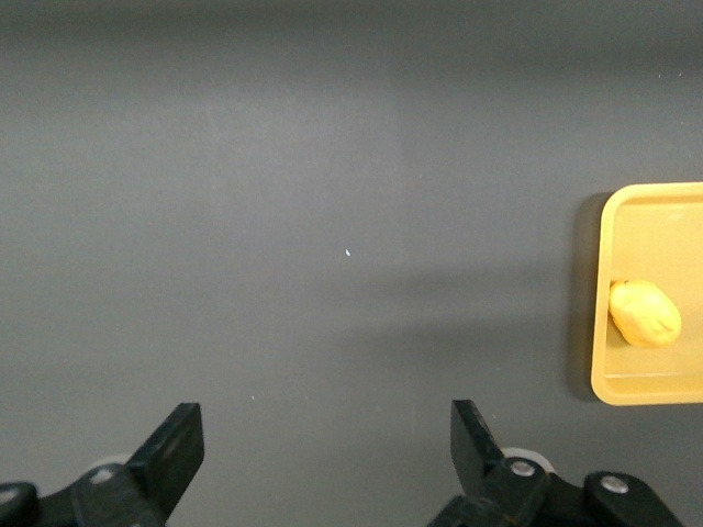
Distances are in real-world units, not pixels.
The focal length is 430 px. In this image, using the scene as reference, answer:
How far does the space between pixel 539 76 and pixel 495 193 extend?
5.39 inches

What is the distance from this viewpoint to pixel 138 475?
0.369 ft

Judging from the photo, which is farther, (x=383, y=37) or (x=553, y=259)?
(x=553, y=259)

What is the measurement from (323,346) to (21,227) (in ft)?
1.26

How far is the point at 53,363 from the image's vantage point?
1.733ft

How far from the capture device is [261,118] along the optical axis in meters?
0.48

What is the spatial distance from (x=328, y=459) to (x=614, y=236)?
17.71 inches

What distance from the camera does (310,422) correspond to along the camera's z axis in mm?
544

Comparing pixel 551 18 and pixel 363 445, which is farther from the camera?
pixel 363 445

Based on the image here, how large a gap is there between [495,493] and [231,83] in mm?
485

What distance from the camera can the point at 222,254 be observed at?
0.51m

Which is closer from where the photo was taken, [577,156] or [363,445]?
[577,156]

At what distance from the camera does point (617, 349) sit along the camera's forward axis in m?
0.53

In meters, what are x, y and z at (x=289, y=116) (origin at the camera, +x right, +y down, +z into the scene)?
(-0.074, -0.170, 0.478)

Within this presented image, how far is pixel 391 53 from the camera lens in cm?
46.7

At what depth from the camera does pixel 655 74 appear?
47.3 centimetres

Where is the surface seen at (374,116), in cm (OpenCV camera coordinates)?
(2.1, -17.1, 47.9)

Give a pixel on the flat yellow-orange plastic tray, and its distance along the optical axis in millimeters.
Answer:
(601, 331), 505 millimeters
